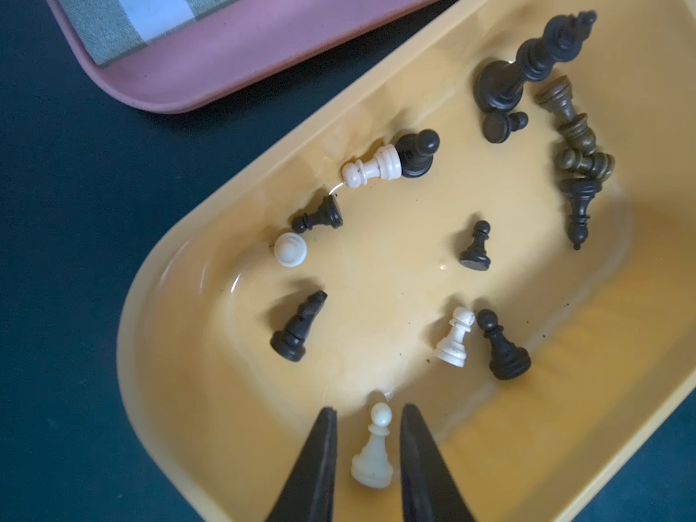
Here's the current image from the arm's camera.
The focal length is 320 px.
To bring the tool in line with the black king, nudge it right.
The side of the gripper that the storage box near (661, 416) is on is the right.
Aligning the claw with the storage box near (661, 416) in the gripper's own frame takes 11 centimeters right and 2 centimeters down.
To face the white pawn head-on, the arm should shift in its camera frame down.
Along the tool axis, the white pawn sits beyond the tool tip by 4 centimeters.
